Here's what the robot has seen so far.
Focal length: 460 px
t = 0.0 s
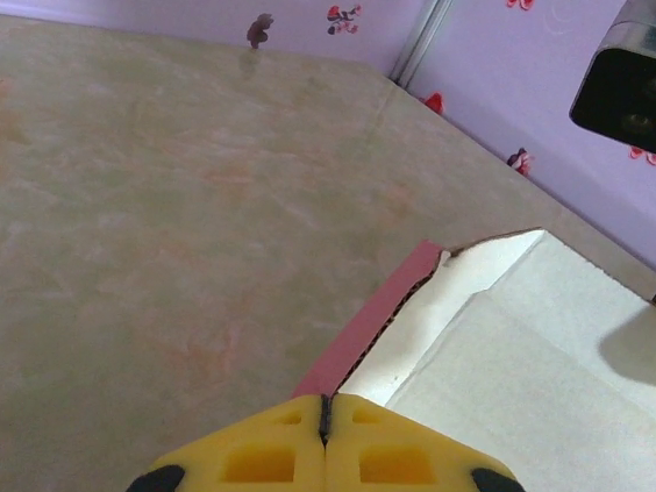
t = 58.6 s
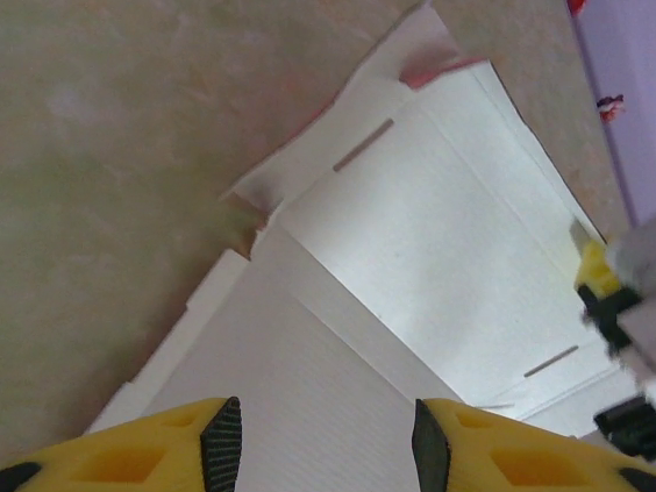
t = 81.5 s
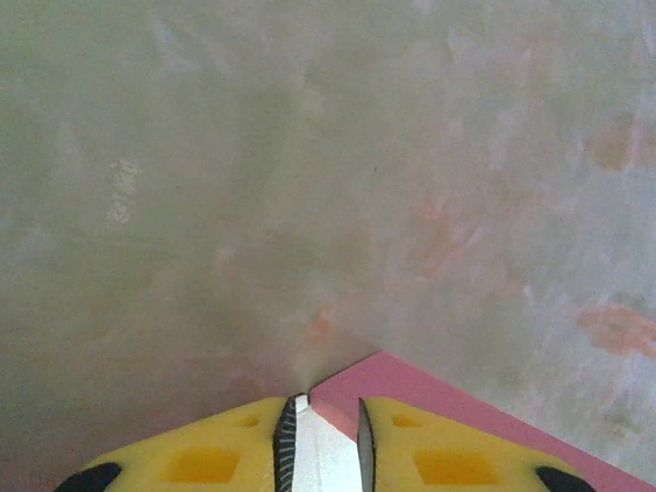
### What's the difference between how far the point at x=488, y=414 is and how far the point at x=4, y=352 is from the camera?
0.029 metres

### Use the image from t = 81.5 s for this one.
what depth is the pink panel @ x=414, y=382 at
0.120 metres

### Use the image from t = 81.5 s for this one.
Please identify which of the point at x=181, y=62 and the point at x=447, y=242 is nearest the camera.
the point at x=181, y=62

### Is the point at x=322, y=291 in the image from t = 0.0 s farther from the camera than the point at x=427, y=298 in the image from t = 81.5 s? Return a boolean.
true

